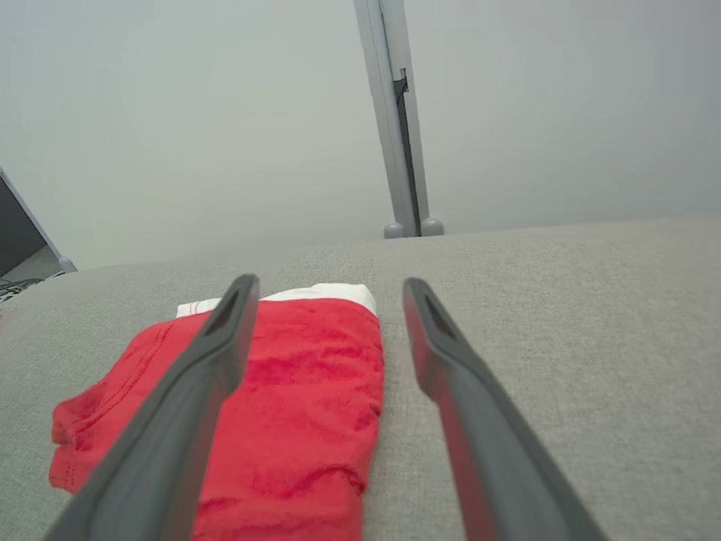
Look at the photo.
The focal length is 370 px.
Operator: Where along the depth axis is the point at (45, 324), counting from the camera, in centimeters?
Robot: about 40.0 centimeters
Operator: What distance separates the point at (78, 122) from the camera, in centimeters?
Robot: about 71.2 centimeters
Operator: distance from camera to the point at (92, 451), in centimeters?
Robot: about 16.7 centimeters
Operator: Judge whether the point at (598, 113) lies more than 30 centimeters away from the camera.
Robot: yes
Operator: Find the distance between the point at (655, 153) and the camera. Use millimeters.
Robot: about 545 millimeters
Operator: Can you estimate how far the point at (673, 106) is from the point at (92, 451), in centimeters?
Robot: about 72.3 centimeters
